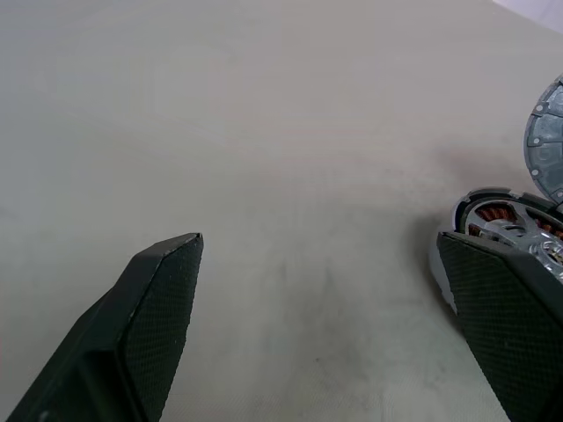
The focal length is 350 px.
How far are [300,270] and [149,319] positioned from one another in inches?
4.21

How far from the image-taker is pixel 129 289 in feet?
0.211

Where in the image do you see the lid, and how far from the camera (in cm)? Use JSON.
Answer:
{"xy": [547, 140], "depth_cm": 16.3}

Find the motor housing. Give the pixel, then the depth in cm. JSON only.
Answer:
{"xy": [501, 221], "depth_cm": 15.9}

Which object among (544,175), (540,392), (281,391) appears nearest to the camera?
(540,392)

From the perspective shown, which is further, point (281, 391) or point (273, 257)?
point (273, 257)

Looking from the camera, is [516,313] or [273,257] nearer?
[516,313]

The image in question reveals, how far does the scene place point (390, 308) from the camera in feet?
0.525

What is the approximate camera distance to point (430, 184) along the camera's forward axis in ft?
0.751

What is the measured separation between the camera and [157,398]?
0.224 ft

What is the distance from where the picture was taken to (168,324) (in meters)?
0.075

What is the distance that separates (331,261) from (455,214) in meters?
0.064

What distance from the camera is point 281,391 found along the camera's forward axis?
128 mm

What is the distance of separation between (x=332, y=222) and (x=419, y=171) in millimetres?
87

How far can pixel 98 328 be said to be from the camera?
0.058m

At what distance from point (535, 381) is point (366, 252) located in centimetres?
11.8

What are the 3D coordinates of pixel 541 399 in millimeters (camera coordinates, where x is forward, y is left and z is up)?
(62, -47, -34)

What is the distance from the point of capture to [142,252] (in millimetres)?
76

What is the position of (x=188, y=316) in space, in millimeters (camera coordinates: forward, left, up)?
(89, 24, -27)
